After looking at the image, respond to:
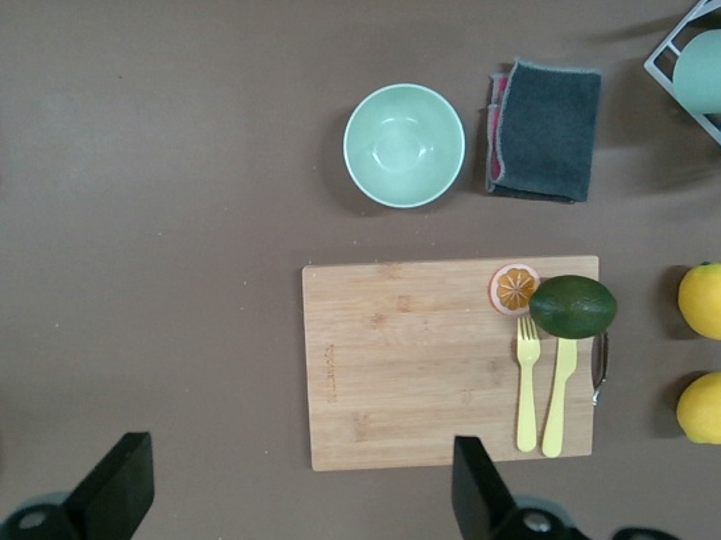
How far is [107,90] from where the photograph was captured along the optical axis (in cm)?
52.5

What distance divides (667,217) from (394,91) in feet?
1.125

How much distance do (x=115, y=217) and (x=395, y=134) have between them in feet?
1.037

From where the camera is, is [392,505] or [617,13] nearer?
[617,13]

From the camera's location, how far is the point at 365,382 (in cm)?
57.7

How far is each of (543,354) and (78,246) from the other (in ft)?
1.738

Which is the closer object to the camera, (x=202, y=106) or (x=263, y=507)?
(x=202, y=106)

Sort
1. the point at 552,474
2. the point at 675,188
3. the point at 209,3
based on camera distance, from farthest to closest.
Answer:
1. the point at 552,474
2. the point at 675,188
3. the point at 209,3

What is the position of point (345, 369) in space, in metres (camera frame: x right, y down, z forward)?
(-0.017, 0.110, 0.573)

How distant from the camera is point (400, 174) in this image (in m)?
0.547

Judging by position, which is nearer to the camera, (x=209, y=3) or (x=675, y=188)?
(x=209, y=3)

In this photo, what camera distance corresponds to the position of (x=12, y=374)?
1.849ft

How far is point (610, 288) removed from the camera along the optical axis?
591mm

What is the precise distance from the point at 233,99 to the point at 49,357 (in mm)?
355

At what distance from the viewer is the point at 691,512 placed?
2.091 ft

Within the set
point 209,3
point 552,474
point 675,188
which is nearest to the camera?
point 209,3

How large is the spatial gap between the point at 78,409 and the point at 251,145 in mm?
361

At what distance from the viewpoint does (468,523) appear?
0.131 metres

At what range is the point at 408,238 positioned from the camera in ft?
1.868

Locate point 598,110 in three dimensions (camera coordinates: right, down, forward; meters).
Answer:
(0.259, -0.174, 0.561)

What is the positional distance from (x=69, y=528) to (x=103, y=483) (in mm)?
14

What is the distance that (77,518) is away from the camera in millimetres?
111

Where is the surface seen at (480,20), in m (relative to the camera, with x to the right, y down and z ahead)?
(0.126, -0.265, 0.539)
